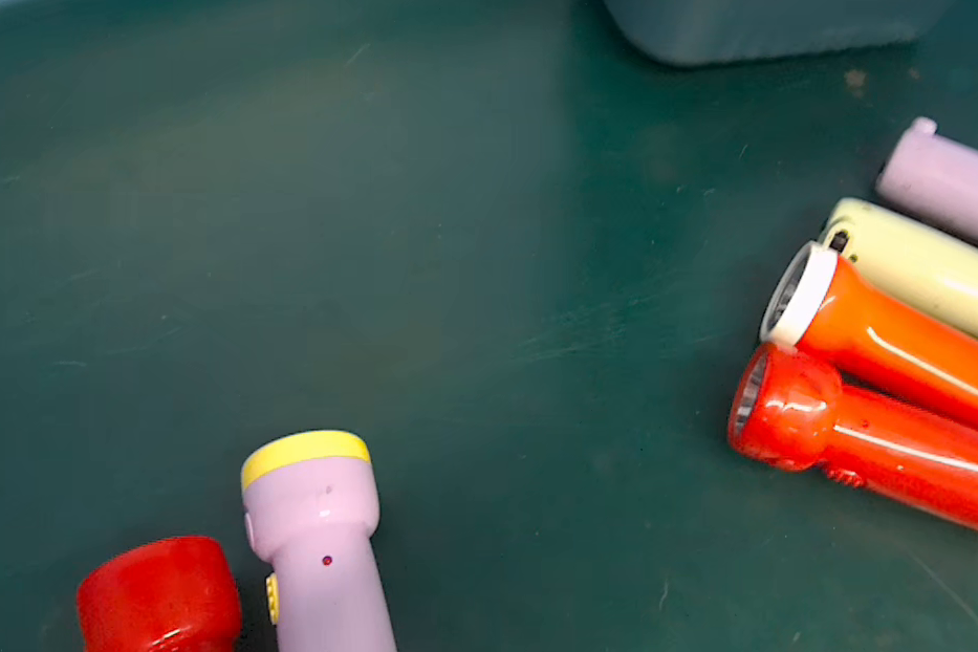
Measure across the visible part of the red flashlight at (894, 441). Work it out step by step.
Real span ≈ 3.4 cm
Opposite edges: (876, 492), (908, 404)
Span in the image = sqrt((908 - 876)^2 + (492 - 404)^2) = 94 px
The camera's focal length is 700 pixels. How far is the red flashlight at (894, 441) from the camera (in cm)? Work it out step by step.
Depth = focal length * real span / span in the image = 700 * 3.4 / 94 = 25.3 cm
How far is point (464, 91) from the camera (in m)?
0.377
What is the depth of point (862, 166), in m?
0.377
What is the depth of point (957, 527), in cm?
28.7
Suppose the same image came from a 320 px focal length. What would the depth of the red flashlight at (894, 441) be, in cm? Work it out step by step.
Depth = focal length * real span / span in the image = 320 * 3.4 / 94 = 11.6 cm
